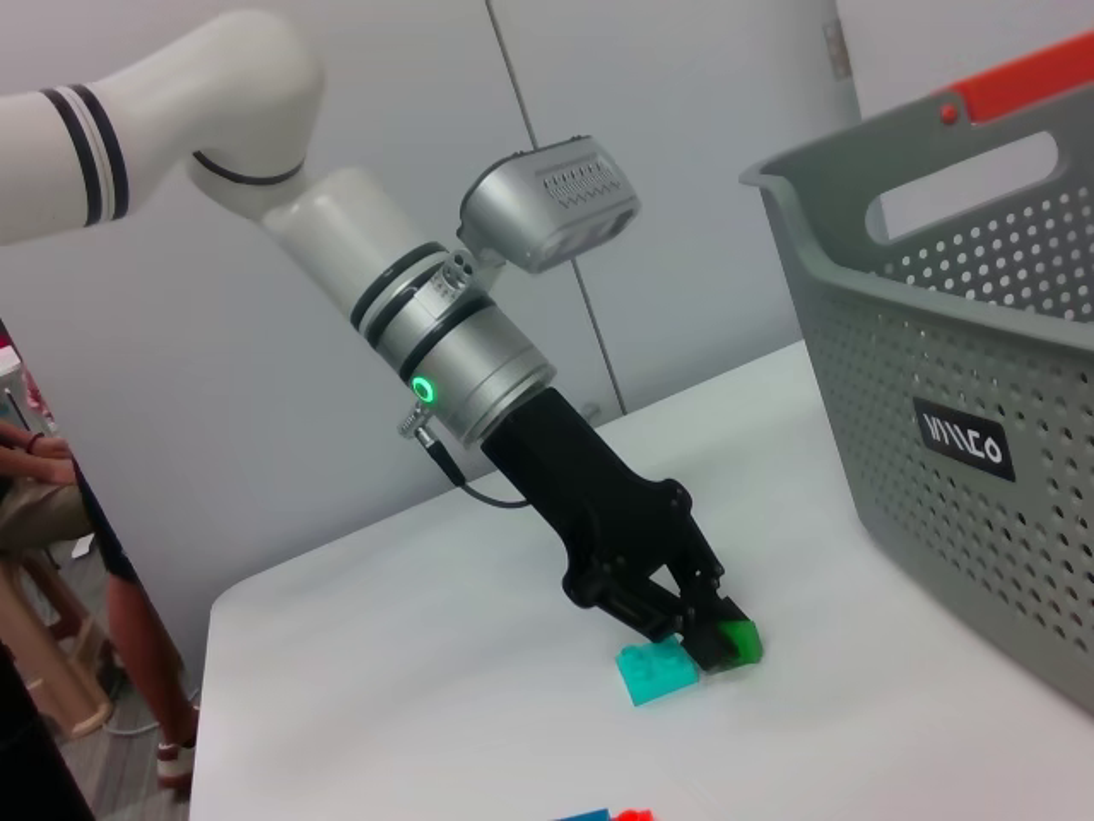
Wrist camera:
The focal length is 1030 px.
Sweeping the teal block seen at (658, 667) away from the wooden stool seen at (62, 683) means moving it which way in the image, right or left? right
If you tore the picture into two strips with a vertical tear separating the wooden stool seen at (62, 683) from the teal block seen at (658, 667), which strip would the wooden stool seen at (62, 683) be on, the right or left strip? left
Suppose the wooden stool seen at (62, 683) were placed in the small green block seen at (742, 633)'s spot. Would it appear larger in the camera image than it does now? yes
